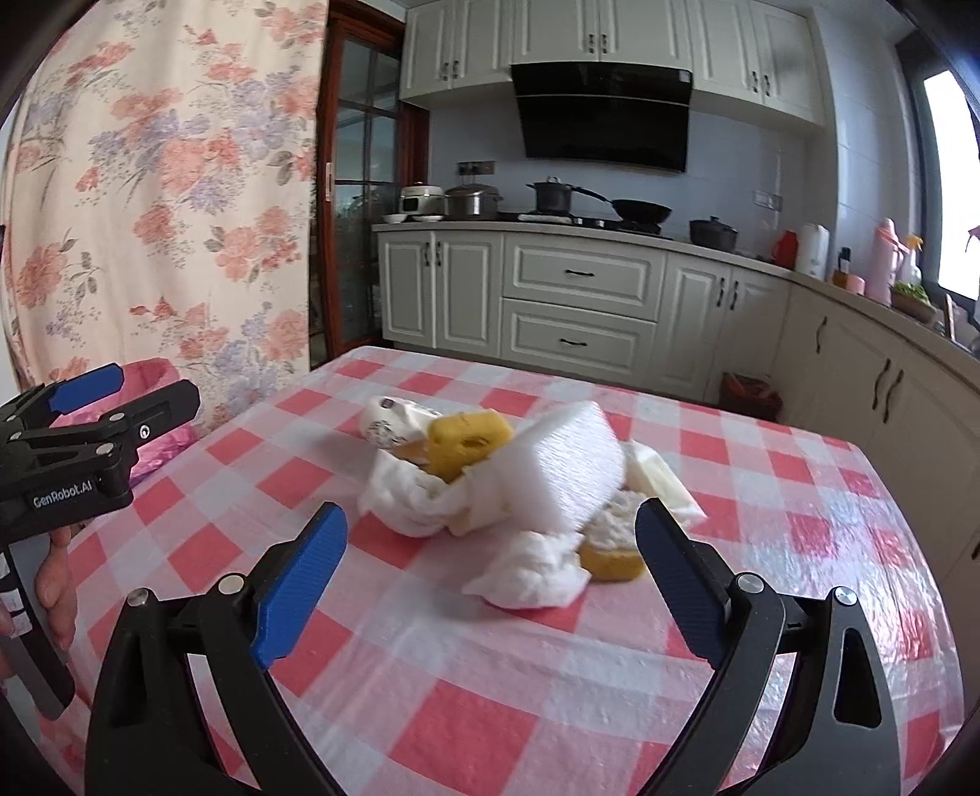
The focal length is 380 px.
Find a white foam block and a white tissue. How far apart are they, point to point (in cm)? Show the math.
White foam block: at (559, 471), depth: about 20.9 cm
White tissue: at (536, 570), depth: about 18.9 cm
Gap in the image plane: about 5.4 cm
Depth gap = 20.9 - 18.9 = 2.0 cm
Total distance = sqrt(gap in the image plane^2 + depth gap^2) = sqrt(5.4^2 + 2.0^2) = 5.8 cm
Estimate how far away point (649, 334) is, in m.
1.548
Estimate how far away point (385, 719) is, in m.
0.135
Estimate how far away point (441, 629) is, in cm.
19.0
